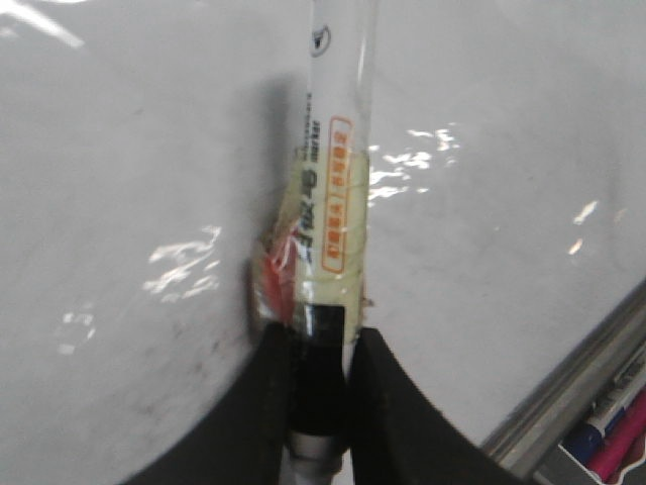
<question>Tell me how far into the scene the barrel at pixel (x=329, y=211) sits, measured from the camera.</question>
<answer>about 10.4 cm</answer>
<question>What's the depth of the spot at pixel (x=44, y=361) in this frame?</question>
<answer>about 10.4 cm</answer>
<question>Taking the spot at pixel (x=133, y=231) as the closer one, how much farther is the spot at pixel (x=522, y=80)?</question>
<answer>about 8.4 cm</answer>
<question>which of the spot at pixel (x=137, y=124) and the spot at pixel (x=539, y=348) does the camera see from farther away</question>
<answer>the spot at pixel (x=539, y=348)</answer>
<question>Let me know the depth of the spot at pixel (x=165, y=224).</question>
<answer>about 11.9 cm</answer>
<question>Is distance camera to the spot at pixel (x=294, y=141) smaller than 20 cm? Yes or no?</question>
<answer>yes</answer>
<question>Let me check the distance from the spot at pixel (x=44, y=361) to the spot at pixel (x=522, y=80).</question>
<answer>about 18.7 cm</answer>
